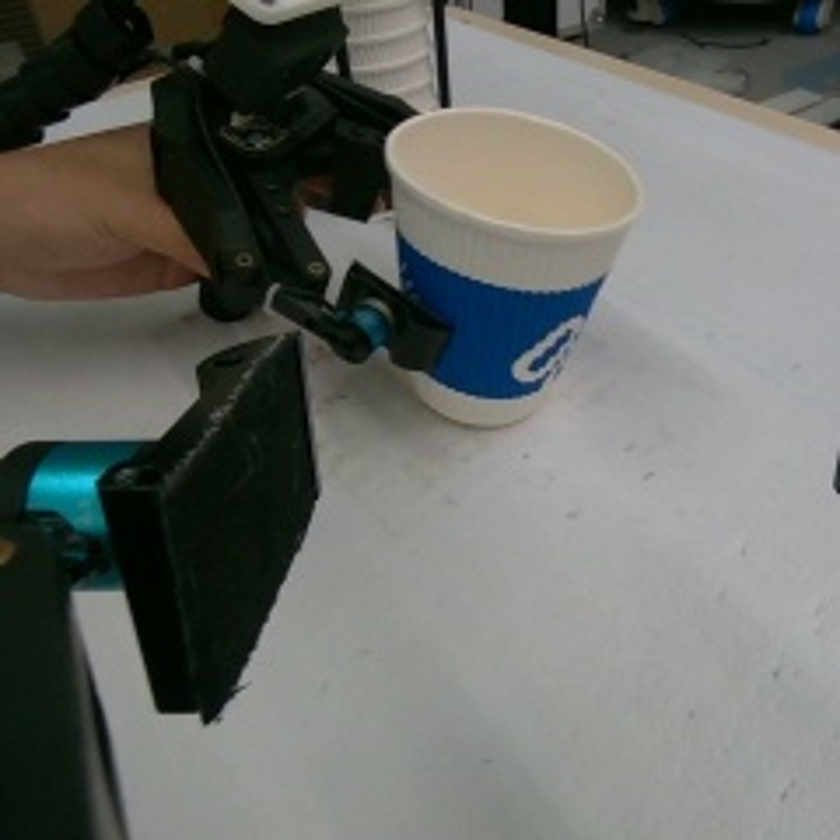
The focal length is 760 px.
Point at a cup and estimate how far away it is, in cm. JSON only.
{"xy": [516, 194], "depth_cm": 27.8}
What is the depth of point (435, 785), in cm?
19.2
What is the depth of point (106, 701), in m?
0.210
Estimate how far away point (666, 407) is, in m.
0.293
